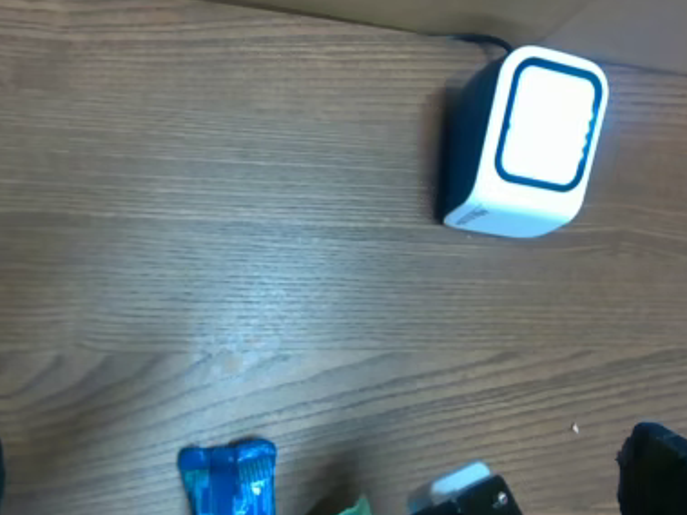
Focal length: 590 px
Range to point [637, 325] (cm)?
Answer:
Close to 51.7 cm.
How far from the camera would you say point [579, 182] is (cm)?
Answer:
42.9 cm, roughly.
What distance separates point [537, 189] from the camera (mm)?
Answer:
419 mm from the camera.
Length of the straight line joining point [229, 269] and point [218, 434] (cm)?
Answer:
It's about 11.0 cm.
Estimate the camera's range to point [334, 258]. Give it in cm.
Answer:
It's about 43.2 cm away.
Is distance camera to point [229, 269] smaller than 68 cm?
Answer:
yes
